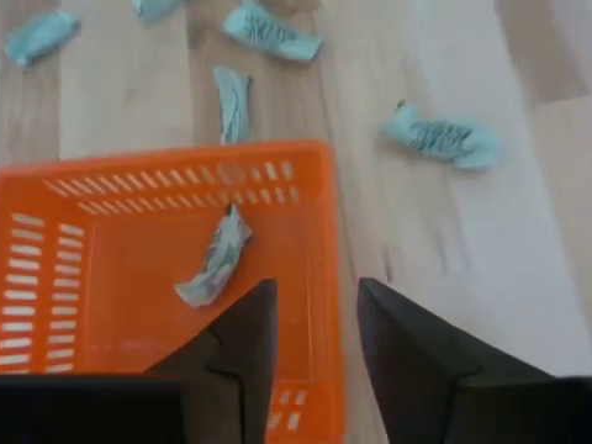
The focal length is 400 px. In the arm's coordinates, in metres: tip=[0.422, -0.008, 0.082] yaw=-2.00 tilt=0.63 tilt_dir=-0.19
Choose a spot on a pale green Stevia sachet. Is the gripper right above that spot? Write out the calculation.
Pale green Stevia sachet: at (52, 26)
Going straight down, the gripper lands at: (325, 300)
Gap right in the picture ≈ -0.173 m
Gap up in the picture ≈ 0.178 m
Picture right, in the arm's axes = (cos(yaw), sin(yaw)) = (cos(-2.00), sin(-2.00)) = (-0.416, -0.909)
Picture up, in the arm's axes = (-sin(yaw), cos(yaw)) = (0.909, -0.416)
Move = gap right * picture right + gap up * picture up = -0.173 * (-0.416, -0.909) + 0.178 * (0.909, -0.416) = (0.234, 0.083) m
Target = tip + move = (0.422, -0.008) + (0.234, 0.083) = (0.656, 0.075) m
Length of the move = sqrt(0.234^2 + 0.083^2) = 0.248 m
Lined up (within 0.02 m)? 0.248 >= 0.02, so no
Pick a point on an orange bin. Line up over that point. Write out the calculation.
Orange bin: at (101, 222)
Going straight down, the gripper lands at: (325, 300)
Gap right in the picture ≈ -0.126 m
Gap up in the picture ≈ 0.047 m
Picture right, in the arm's axes = (cos(yaw), sin(yaw)) = (cos(-2.00), sin(-2.00)) = (-0.416, -0.909)
Picture up, in the arm's axes = (-sin(yaw), cos(yaw)) = (0.909, -0.416)
Move = gap right * picture right + gap up * picture up = -0.126 * (-0.416, -0.909) + 0.047 * (0.909, -0.416) = (0.095, 0.095) m
Target = tip + move = (0.422, -0.008) + (0.095, 0.095) = (0.517, 0.087) m
Length of the move = sqrt(0.095^2 + 0.095^2) = 0.134 m
Lined up before the move (within 0.02 m)? 0.134 >= 0.02, so no
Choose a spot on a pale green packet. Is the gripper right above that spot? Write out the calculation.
Pale green packet: at (252, 26)
Going straight down, the gripper lands at: (325, 300)
Gap right in the picture ≈ -0.042 m
Gap up in the picture ≈ 0.163 m
Picture right, in the arm's axes = (cos(yaw), sin(yaw)) = (cos(-2.00), sin(-2.00)) = (-0.416, -0.909)
Picture up, in the arm's axes = (-sin(yaw), cos(yaw)) = (0.909, -0.416)
Move = gap right * picture right + gap up * picture up = -0.042 * (-0.416, -0.909) + 0.163 * (0.909, -0.416) = (0.166, -0.030) m
Target = tip + move = (0.422, -0.008) + (0.166, -0.030) = (0.588, -0.038) m
Length of the move = sqrt(0.166^2 + (-0.030)^2) = 0.169 m
Lined up (within 0.02 m)? 0.169 >= 0.02, so no
